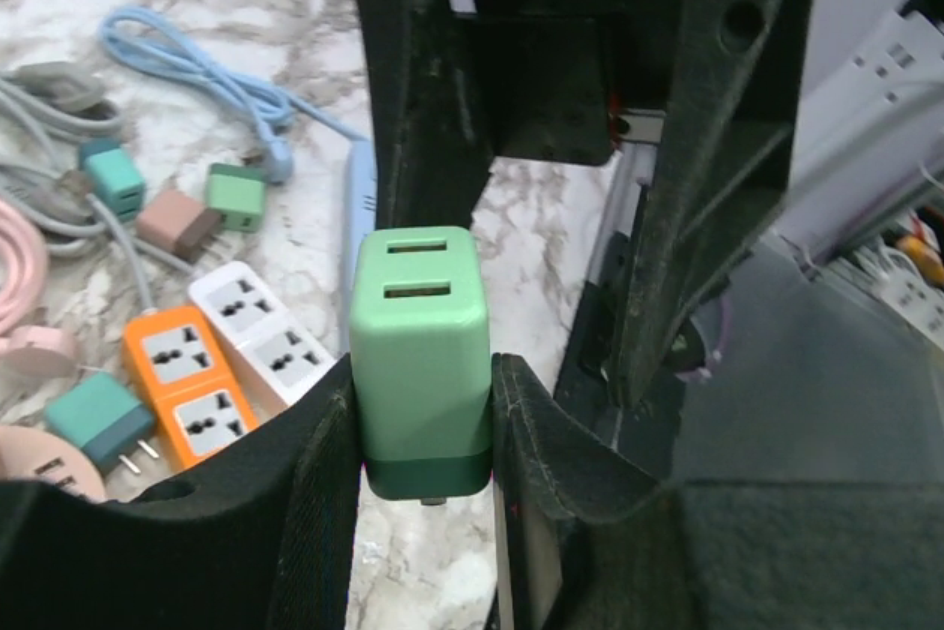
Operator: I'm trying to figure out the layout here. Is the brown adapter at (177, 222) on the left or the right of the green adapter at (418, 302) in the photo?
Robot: left
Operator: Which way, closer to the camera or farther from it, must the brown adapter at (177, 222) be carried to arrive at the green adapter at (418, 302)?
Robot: closer
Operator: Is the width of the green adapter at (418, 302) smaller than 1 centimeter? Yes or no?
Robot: No
